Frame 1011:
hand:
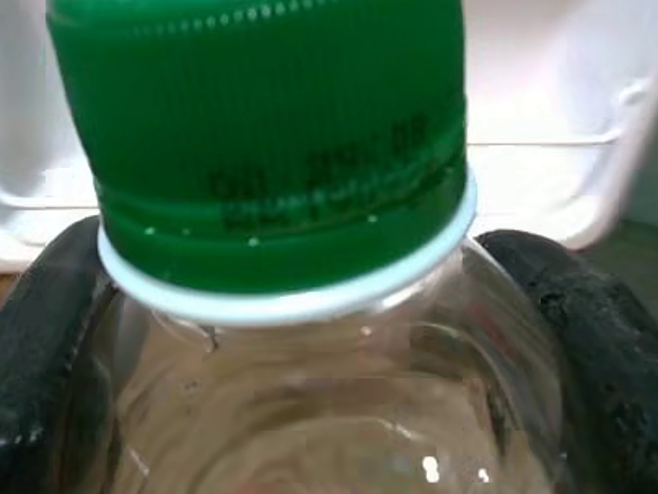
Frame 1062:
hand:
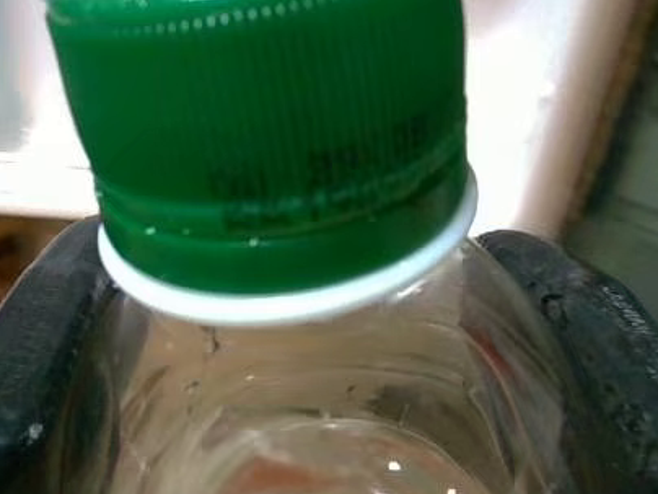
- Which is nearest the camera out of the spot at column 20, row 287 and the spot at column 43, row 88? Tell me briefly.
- The spot at column 20, row 287 is the nearer one.
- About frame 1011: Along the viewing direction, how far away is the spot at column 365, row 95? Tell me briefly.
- Roughly 55mm from the viewpoint.
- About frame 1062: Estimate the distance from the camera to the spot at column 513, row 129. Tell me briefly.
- 305mm, roughly.
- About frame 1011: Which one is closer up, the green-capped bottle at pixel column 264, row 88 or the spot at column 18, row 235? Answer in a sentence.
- Pretty sure it's the green-capped bottle at pixel column 264, row 88.
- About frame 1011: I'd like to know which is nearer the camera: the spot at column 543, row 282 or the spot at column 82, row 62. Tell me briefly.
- The spot at column 82, row 62 is closest.
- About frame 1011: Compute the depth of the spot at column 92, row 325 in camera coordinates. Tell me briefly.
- I'd say 64mm.
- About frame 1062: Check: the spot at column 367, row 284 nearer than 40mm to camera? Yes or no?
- no
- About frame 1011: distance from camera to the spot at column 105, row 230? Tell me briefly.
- That's 66mm.
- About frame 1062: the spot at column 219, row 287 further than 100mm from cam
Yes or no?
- no
